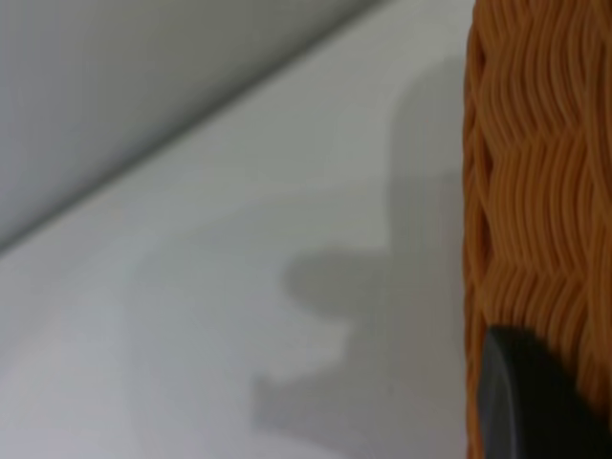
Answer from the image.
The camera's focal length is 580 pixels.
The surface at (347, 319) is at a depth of 31.2 cm.
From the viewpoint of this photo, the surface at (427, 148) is 32.3 cm away.
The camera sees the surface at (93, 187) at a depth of 35.0 cm.
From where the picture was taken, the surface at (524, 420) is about 9.1 cm away.
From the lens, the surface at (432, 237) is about 31.4 cm away.
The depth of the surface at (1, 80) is 27.4 cm.
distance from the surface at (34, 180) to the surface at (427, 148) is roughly 22.5 cm
